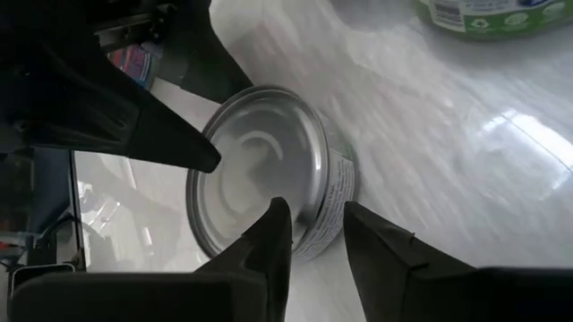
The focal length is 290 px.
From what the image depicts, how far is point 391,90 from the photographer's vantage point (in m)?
0.139

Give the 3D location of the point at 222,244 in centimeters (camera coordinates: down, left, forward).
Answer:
(3.9, 3.2, 13.9)

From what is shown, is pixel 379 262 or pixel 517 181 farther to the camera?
pixel 517 181

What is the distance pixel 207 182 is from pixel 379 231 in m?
0.100

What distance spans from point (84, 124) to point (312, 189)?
9.3 centimetres

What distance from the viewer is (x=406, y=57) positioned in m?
0.138

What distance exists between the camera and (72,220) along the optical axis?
330mm

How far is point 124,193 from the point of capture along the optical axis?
27.2cm

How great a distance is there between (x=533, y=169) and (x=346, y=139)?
74 millimetres

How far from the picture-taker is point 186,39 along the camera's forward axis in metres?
0.168

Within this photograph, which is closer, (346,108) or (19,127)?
(19,127)

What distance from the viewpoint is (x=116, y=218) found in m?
0.270

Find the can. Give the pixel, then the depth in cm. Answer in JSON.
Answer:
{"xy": [268, 183], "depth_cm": 13.5}

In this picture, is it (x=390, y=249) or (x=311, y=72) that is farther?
(x=311, y=72)

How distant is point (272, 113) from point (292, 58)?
0.059m

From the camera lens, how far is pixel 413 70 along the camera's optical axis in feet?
0.443

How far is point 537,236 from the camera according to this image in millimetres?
98

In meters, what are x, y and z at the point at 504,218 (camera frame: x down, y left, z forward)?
(0.020, -0.078, 0.105)
